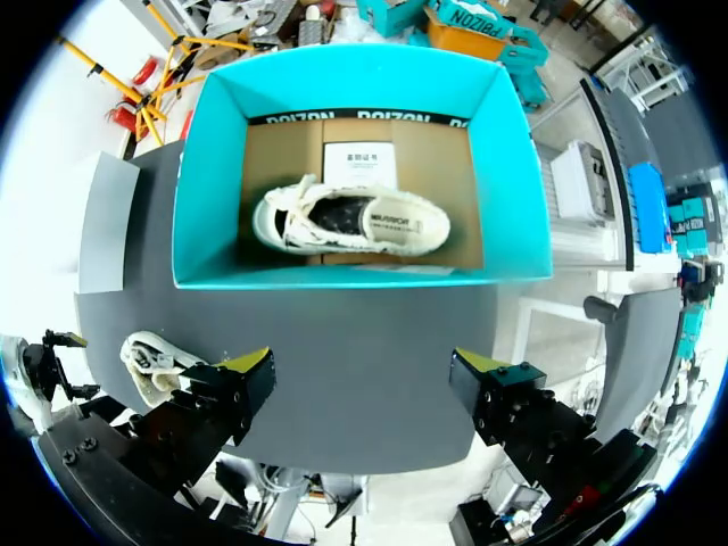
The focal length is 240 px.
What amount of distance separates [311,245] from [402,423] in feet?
1.09

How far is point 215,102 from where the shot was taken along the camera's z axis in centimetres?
22.2

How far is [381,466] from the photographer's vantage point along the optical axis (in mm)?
356

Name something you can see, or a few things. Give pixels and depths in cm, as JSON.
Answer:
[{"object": "shoe", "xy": [350, 217], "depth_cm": 29.5}, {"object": "box", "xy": [207, 171], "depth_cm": 24.2}]

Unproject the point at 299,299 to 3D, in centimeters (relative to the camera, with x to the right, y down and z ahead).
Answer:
(-9.7, 4.5, 34.9)

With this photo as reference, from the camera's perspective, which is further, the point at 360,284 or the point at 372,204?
the point at 372,204

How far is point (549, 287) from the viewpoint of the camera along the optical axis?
94.7 centimetres

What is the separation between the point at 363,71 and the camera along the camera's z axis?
23.8cm

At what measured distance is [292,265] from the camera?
345 millimetres

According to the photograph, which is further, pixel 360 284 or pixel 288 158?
pixel 288 158

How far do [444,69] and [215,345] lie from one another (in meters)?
0.55

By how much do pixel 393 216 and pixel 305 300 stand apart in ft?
0.57

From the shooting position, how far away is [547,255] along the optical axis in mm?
204

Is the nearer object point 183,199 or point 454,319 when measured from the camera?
point 183,199

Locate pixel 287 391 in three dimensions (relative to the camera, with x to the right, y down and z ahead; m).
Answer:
(-0.129, 0.204, 0.350)

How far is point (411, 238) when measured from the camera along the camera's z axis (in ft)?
1.05

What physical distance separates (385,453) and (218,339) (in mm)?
367

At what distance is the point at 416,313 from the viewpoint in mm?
351
